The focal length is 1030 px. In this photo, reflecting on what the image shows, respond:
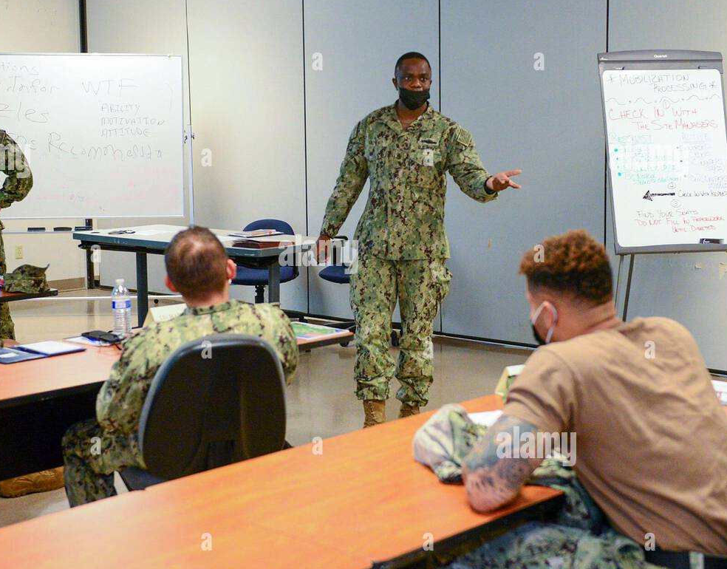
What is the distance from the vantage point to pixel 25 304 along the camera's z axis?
28.6 ft

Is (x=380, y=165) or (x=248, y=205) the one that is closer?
(x=380, y=165)

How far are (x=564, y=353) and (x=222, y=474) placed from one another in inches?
31.3

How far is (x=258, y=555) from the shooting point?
1.79 meters

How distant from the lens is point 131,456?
111 inches

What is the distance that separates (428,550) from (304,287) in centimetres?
611

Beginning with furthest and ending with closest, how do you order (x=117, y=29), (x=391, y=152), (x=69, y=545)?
(x=117, y=29) > (x=391, y=152) > (x=69, y=545)

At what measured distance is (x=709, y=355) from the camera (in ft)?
19.5

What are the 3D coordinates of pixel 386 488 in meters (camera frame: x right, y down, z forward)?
(0.05, 0.43, 2.17)

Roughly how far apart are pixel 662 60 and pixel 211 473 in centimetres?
397

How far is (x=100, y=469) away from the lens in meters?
2.96

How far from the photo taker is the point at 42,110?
772cm

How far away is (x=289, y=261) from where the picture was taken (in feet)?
20.5

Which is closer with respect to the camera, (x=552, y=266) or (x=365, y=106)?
(x=552, y=266)

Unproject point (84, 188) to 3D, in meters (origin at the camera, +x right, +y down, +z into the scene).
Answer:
(-2.14, -0.74, 7.85)

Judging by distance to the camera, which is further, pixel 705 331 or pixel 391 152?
pixel 705 331

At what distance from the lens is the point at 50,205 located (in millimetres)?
7819

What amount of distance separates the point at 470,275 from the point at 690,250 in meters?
1.85

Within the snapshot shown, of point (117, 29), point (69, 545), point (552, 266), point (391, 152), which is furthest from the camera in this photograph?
point (117, 29)

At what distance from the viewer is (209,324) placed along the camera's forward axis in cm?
271

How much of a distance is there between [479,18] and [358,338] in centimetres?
281

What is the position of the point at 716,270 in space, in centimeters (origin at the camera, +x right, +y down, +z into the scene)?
(196, -8, 583)

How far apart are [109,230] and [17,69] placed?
6.66 ft
